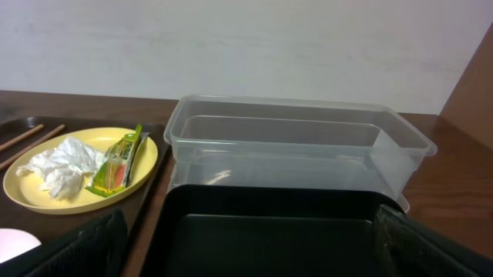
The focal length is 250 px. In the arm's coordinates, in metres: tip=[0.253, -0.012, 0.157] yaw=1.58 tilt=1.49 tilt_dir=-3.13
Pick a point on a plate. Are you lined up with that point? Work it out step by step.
Plate: pixel (31, 192)
Where the gripper would land if lowered straight down: below the image
Offset right in the image: about -0.259 m
Offset up in the image: about 0.166 m
Image right, in the arm's axes = (cos(yaw), sin(yaw)) = (cos(1.58), sin(1.58)) = (-0.009, 1.000)
Image up, in the arm's axes = (-sin(yaw), cos(yaw)) = (-1.000, -0.009)
Move = offset right * image right + offset up * image up = -0.259 * (-0.009, 1.000) + 0.166 * (-1.000, -0.009) = (-0.164, -0.260) m
Goal = tip + move = (0.253, -0.012) + (-0.164, -0.260) = (0.089, -0.272) m
Length of the move = sqrt((-0.164)^2 + (-0.260)^2) = 0.307 m
Lined up (within 0.02 m)? 0.307 >= 0.02, so no
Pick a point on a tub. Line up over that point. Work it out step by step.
Tub: pixel (300, 146)
Where the gripper would land if lowered straight down: below the image
Offset right in the image: about 0.064 m
Offset up in the image: about 0.173 m
Image right, in the arm's axes = (cos(yaw), sin(yaw)) = (cos(1.58), sin(1.58)) = (-0.009, 1.000)
Image up, in the arm's axes = (-sin(yaw), cos(yaw)) = (-1.000, -0.009)
Move = offset right * image right + offset up * image up = 0.064 * (-0.009, 1.000) + 0.173 * (-1.000, -0.009) = (-0.174, 0.062) m
Goal = tip + move = (0.253, -0.012) + (-0.174, 0.062) = (0.079, 0.050) m
Length of the move = sqrt((-0.174)^2 + 0.062^2) = 0.185 m
Already lined up (within 0.02 m)? 0.185 >= 0.02, so no
